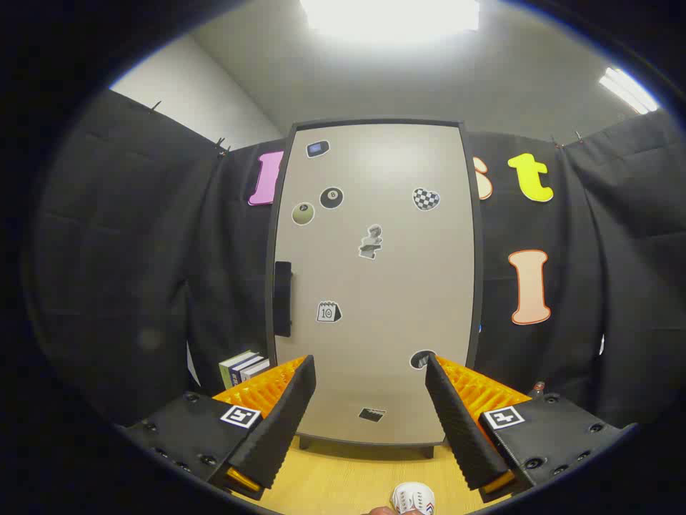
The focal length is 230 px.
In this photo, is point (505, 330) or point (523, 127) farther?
point (523, 127)

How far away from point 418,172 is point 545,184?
0.757m

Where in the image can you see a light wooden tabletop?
(356, 475)

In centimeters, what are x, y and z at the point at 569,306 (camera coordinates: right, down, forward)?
(78.5, 19.2, 51.2)

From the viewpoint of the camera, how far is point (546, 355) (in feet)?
1.795

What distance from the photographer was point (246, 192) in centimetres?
107.1

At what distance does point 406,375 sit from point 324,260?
10.91 inches

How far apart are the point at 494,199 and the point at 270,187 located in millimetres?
976

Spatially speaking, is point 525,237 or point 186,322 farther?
point 186,322

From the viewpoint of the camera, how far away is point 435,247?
0.365 meters

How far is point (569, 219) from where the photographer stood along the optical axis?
0.557 metres

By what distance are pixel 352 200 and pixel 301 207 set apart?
9.6cm

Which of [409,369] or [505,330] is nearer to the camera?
[409,369]

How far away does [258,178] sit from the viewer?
1067mm

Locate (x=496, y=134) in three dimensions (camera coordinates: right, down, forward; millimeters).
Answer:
(664, -664, 757)

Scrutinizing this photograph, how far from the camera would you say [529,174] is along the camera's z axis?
2.245ft

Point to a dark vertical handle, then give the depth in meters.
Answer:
(282, 298), 0.397 meters

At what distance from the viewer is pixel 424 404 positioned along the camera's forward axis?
345 mm

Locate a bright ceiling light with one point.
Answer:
(390, 15)

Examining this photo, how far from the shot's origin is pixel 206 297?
100.1cm
